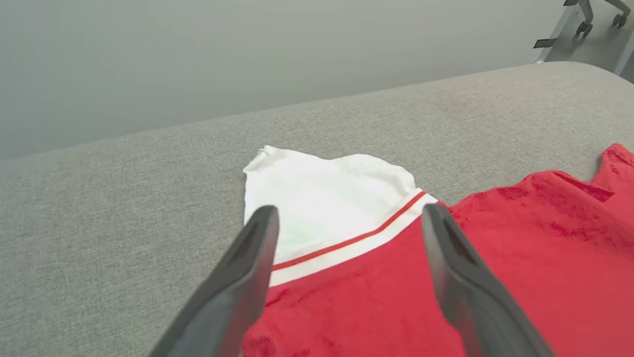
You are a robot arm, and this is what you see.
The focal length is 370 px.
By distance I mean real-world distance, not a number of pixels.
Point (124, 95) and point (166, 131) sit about twenty-two centimetres from each other.
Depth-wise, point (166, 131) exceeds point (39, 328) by fifteen centimetres.
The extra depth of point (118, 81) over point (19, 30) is eight centimetres.
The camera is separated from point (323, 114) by thirty-eight centimetres.
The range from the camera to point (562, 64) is fifty-five centimetres.
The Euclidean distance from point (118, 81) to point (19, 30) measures eleven centimetres.
